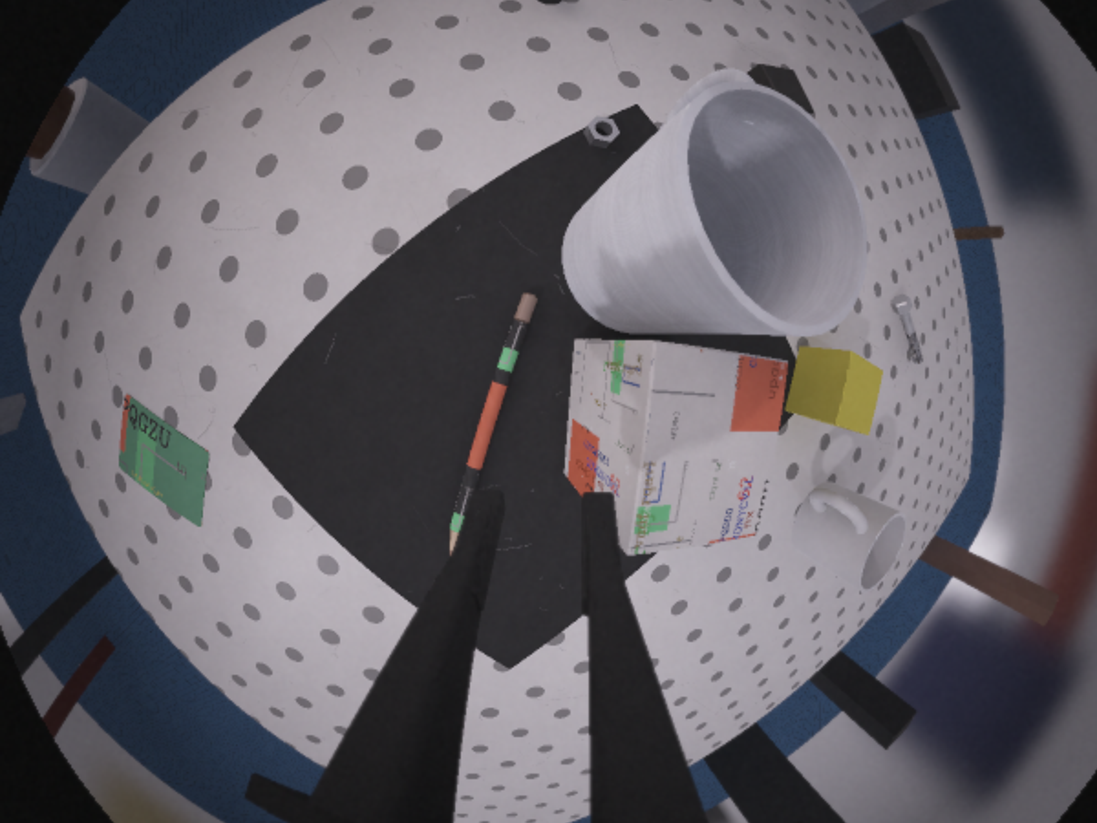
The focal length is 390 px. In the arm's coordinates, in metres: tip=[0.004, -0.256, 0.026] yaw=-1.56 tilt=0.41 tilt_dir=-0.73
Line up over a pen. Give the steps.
Pen: at (492, 410)
Spot straight below the gripper: (509, 431)
Offset right in the image ≈ -0.009 m
Offset up in the image ≈ 0.013 m
Image right, in the arm's axes = (cos(yaw), sin(yaw)) = (cos(-1.56), sin(-1.56)) = (0.011, -1.000)
Image up, in the arm's axes = (-sin(yaw), cos(yaw)) = (1.000, 0.011)
Move = offset right * image right + offset up * image up = -0.009 * (0.011, -1.000) + 0.013 * (1.000, 0.011) = (0.013, 0.009) m
Goal = tip + move = (0.004, -0.256) + (0.013, 0.009) = (0.017, -0.247) m
Distance to move = sqrt(0.013^2 + 0.009^2) = 0.016 m
Lined up before moving (within 0.02 m)? 0.016 < 0.02, so yes
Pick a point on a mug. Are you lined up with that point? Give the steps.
Mug: at (746, 209)
Spot straight below the gripper: (509, 431)
Offset right in the image ≈ 0.099 m
Offset up in the image ≈ 0.111 m
Image right, in the arm's axes = (cos(yaw), sin(yaw)) = (cos(-1.56), sin(-1.56)) = (0.011, -1.000)
Image up, in the arm's axes = (-sin(yaw), cos(yaw)) = (1.000, 0.011)
Move = offset right * image right + offset up * image up = 0.099 * (0.011, -1.000) + 0.111 * (1.000, 0.011) = (0.112, -0.098) m
Goal = tip + move = (0.004, -0.256) + (0.112, -0.098) = (0.116, -0.354) m
Distance to move = sqrt(0.112^2 + (-0.098)^2) = 0.149 m
Lined up (within 0.02 m)? 0.149 >= 0.02, so no
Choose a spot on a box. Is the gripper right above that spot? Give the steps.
Box: at (673, 438)
Spot straight below the gripper: (509, 431)
Offset right in the image ≈ 0.042 m
Offset up in the image ≈ 0.017 m
Image right, in the arm's axes = (cos(yaw), sin(yaw)) = (cos(-1.56), sin(-1.56)) = (0.011, -1.000)
Image up, in the arm's axes = (-sin(yaw), cos(yaw)) = (1.000, 0.011)
Move = offset right * image right + offset up * image up = 0.042 * (0.011, -1.000) + 0.017 * (1.000, 0.011) = (0.017, -0.042) m
Goal = tip + move = (0.004, -0.256) + (0.017, -0.042) = (0.021, -0.298) m
Distance to move = sqrt(0.017^2 + (-0.042)^2) = 0.045 m
Lined up (within 0.02 m)? 0.045 >= 0.02, so no
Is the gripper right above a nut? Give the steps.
Nut: at (606, 128)
Spot straight below the gripper: (509, 431)
Offset right in the image ≈ 0.049 m
Offset up in the image ≈ 0.168 m
Image right, in the arm's axes = (cos(yaw), sin(yaw)) = (cos(-1.56), sin(-1.56)) = (0.011, -1.000)
Image up, in the arm's axes = (-sin(yaw), cos(yaw)) = (1.000, 0.011)
Move = offset right * image right + offset up * image up = 0.049 * (0.011, -1.000) + 0.168 * (1.000, 0.011) = (0.169, -0.047) m
Goal = tip + move = (0.004, -0.256) + (0.169, -0.047) = (0.173, -0.303) m
Distance to move = sqrt(0.169^2 + (-0.047)^2) = 0.175 m
Lined up (within 0.02 m)? 0.175 >= 0.02, so no
